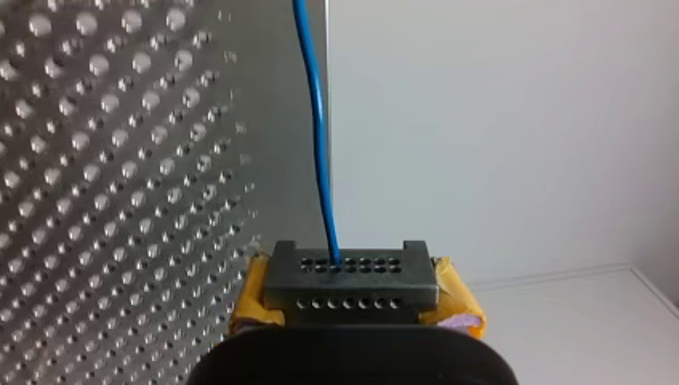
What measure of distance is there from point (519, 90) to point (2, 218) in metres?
1.021

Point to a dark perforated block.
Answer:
(349, 278)

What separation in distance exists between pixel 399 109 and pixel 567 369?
726 mm

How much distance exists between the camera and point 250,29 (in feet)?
0.783

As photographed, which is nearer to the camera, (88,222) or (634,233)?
(88,222)

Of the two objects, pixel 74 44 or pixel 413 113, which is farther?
pixel 413 113

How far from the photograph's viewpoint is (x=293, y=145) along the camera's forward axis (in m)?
0.279

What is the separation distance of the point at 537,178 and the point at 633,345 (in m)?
0.478

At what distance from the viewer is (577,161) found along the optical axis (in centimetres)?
119.9

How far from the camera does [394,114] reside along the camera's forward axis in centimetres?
104.0

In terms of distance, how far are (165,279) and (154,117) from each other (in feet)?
0.380

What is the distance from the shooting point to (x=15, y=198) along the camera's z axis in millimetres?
268

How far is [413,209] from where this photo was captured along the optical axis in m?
1.186

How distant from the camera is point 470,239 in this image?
50.37 inches

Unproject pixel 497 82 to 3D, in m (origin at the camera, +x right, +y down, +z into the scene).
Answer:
(0.337, -0.267, 1.048)

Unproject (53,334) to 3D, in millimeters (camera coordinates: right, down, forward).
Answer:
(-197, 88, 331)

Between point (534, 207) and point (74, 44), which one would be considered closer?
point (74, 44)

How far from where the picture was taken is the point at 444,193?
1.177 metres
